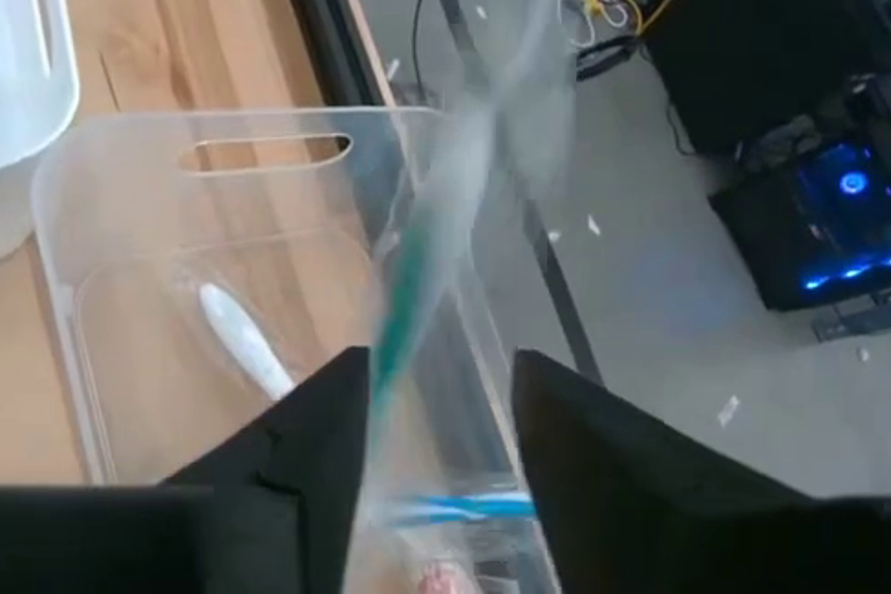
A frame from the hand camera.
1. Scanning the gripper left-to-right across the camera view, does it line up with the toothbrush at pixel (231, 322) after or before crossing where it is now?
Before
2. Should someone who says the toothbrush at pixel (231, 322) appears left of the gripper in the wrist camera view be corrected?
No
